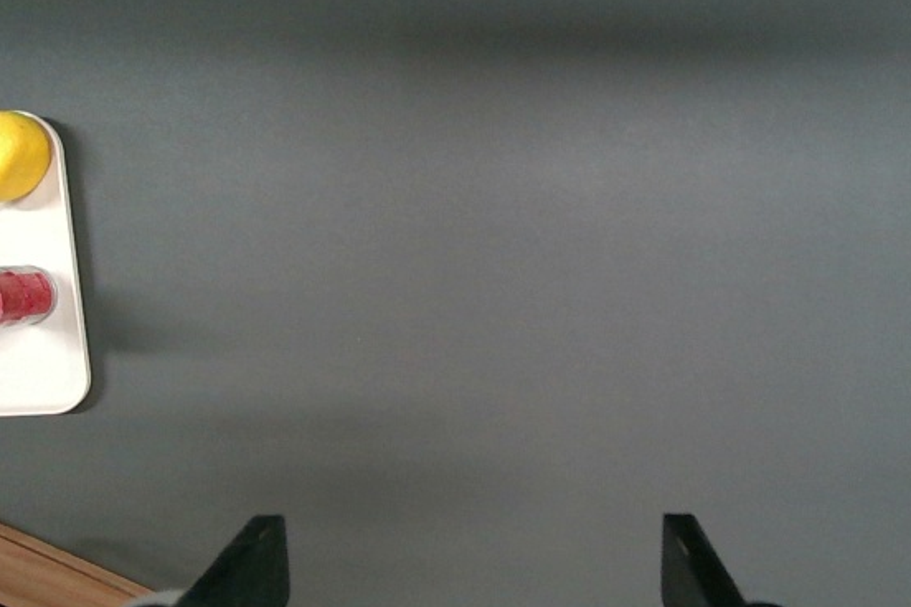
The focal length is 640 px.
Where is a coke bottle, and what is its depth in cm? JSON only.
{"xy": [10, 301], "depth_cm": 50.7}
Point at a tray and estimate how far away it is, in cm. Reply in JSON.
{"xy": [40, 381], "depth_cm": 56.7}
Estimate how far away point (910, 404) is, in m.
0.580
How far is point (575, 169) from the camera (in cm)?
55.9
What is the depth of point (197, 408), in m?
0.573
